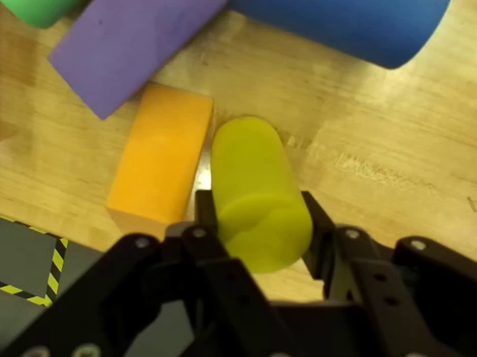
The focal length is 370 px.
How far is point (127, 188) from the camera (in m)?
0.17
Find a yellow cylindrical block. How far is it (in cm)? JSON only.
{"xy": [258, 191], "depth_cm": 13.5}
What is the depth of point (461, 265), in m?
0.11
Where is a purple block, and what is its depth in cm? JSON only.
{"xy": [139, 48], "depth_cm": 16.1}
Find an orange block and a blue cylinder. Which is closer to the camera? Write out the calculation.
Orange block: at (162, 151), depth: about 17.4 cm
Blue cylinder: at (349, 21), depth: about 13.8 cm
Compare the depths: 13.8 < 17.4
Closer to the camera: blue cylinder
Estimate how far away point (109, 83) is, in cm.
16.9
